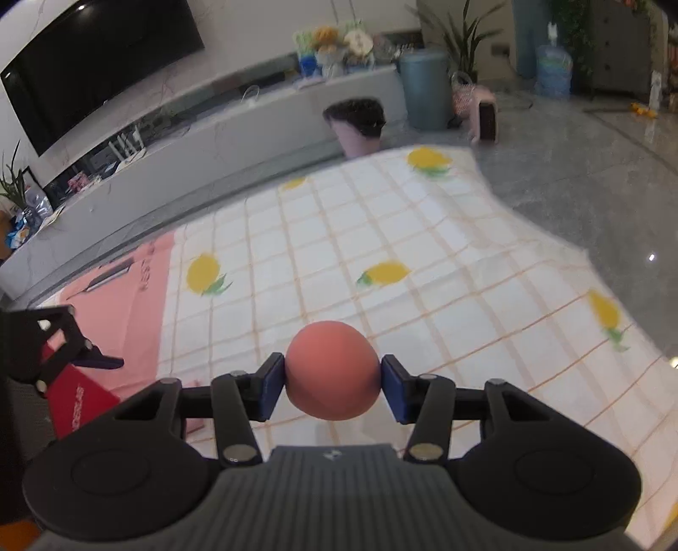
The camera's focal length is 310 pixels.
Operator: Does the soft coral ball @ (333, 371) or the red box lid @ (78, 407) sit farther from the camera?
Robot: red box lid
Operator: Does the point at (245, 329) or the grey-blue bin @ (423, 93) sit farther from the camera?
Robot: grey-blue bin @ (423, 93)
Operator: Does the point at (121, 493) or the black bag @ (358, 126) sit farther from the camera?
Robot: black bag @ (358, 126)
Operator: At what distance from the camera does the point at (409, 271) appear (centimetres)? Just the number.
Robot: 29.3
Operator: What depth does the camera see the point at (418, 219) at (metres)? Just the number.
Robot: 0.337
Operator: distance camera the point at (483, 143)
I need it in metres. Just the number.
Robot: 1.219
